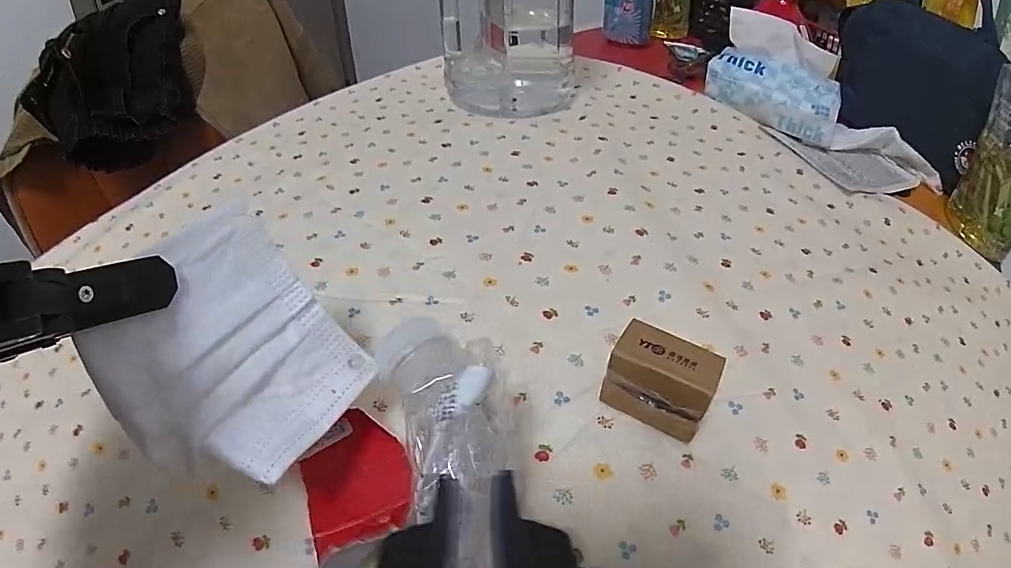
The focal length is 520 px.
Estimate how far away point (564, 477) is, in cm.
20.1
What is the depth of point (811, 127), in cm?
36.7
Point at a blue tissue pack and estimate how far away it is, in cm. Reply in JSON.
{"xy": [786, 99], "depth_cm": 36.6}
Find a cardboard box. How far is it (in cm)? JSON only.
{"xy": [661, 379], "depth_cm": 19.4}
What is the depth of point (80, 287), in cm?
11.6
